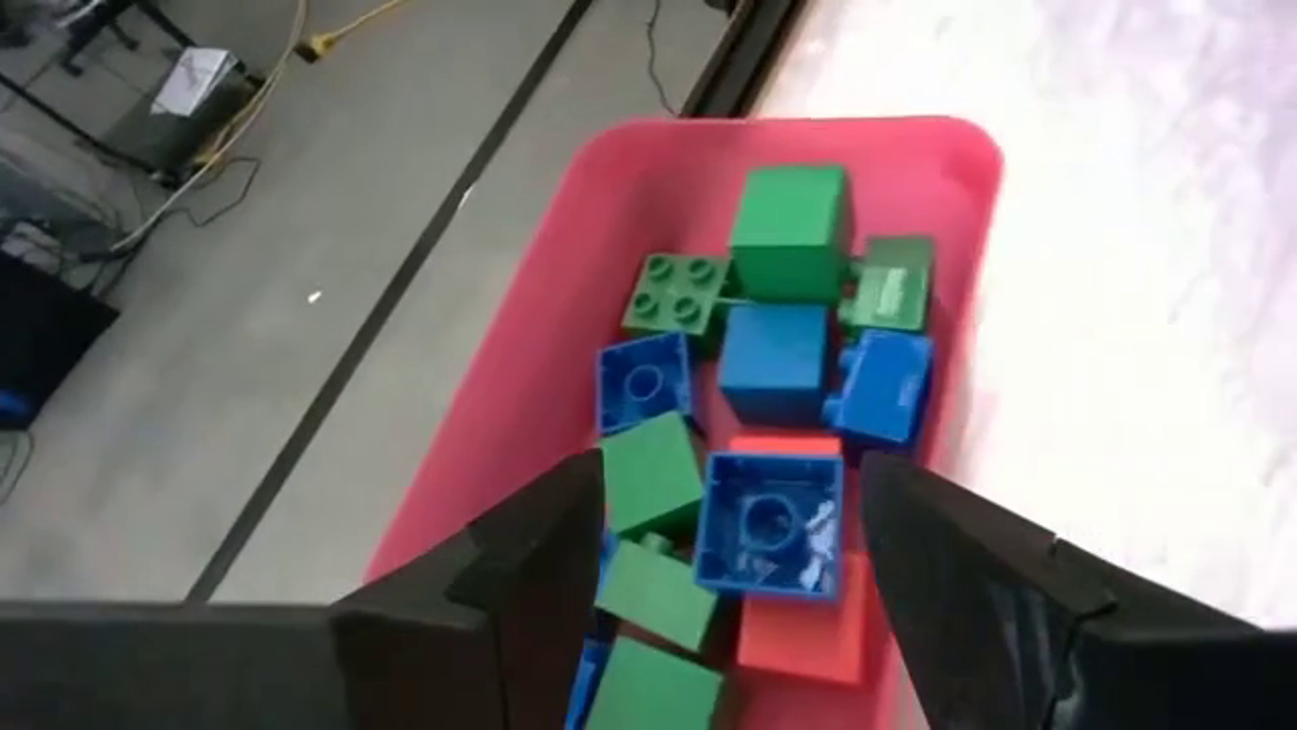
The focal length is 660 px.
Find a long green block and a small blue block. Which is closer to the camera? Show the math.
Long green block: at (651, 457), depth ≈ 19.3 cm
Small blue block: at (645, 374), depth ≈ 22.3 cm
Compare the depths: 19.3 < 22.3
Closer to the camera: long green block
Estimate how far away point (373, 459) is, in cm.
141.1
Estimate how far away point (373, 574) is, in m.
0.17
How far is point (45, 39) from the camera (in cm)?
302.1
